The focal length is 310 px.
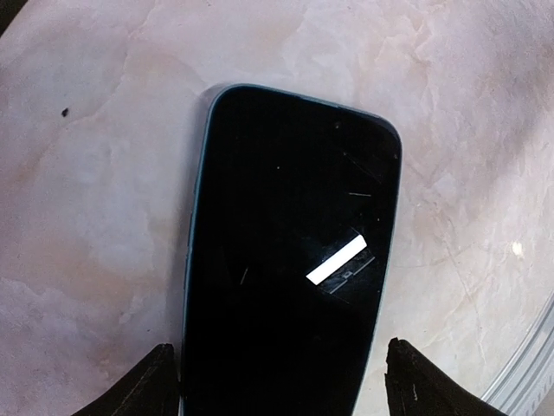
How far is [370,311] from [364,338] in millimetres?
12

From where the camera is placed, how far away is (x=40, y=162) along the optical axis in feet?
0.27

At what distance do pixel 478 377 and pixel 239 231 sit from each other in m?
0.18

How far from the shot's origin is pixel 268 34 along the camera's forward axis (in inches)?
4.08

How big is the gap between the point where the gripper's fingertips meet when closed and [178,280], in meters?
0.04

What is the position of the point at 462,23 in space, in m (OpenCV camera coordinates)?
(0.110, -0.109, 0.135)

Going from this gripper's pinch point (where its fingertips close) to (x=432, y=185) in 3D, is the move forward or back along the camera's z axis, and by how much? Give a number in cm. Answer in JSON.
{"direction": "forward", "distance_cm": 3.2}

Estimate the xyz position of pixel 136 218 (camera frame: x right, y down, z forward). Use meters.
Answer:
(-0.046, 0.003, 0.093)

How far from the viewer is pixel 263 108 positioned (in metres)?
0.10

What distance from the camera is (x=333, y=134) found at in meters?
0.10

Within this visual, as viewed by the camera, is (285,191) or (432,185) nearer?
(285,191)

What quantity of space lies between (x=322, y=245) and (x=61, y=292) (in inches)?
3.69

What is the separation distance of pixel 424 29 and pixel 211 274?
15.1cm

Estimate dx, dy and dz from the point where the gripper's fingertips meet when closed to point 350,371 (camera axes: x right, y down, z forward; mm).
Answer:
(28, 15, 15)

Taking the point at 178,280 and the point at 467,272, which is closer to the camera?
the point at 178,280

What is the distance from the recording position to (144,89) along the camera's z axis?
92 mm

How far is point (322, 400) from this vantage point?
0.11 metres

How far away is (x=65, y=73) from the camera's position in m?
0.08

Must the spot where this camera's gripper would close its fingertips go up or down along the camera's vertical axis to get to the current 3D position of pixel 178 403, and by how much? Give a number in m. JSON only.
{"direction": "down", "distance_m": 0.019}

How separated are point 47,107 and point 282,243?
0.10m

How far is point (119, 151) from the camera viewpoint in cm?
9.1

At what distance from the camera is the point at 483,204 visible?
13.8 centimetres

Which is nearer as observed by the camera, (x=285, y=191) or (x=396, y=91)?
(x=285, y=191)

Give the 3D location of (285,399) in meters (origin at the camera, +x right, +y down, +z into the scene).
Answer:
(0.003, 0.074, 0.102)

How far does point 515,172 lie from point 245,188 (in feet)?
0.54
